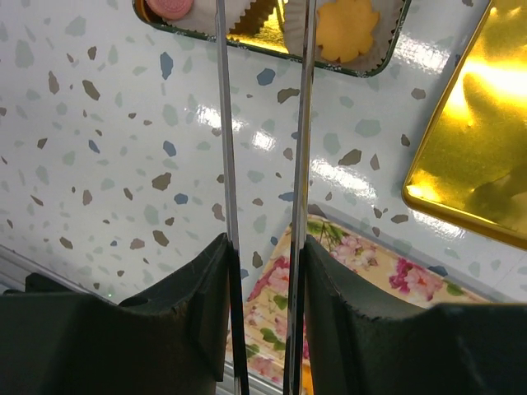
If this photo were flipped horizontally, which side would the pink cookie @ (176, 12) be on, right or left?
Right
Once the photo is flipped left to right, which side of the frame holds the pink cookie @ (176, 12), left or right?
Right
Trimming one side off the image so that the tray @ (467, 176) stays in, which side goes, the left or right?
Left
